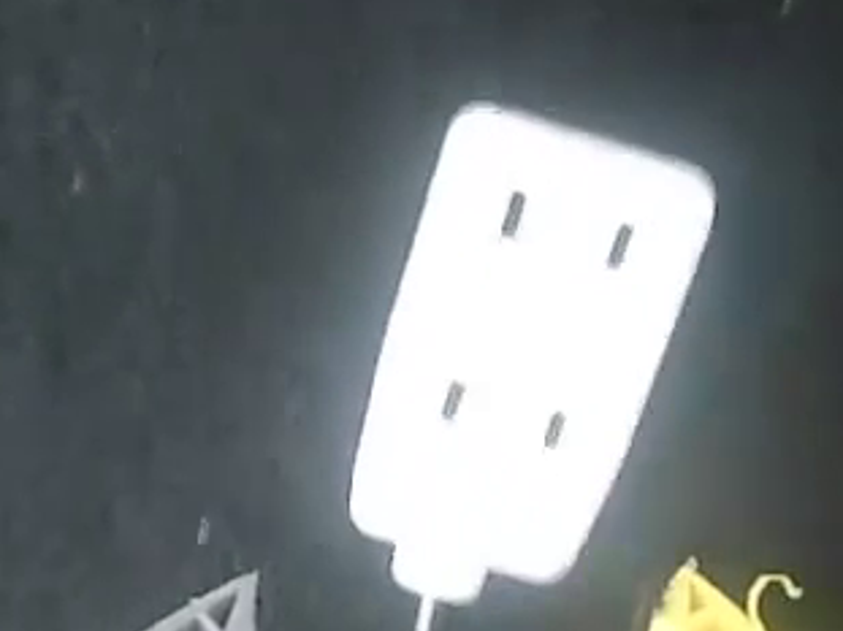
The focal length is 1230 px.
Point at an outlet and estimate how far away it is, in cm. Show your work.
Location: (529, 361)
Edges: (445, 601), (592, 137)
Size in the image = sqrt((592 - 445)^2 + (601 - 137)^2) = 487 px
Actual size ≈ 6.3 cm
Depth = focal length * actual size / size in the image = 1230 * 6.3 / 487 = 15.9 cm
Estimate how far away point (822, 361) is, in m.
0.160
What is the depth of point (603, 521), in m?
0.164
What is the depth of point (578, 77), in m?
0.153
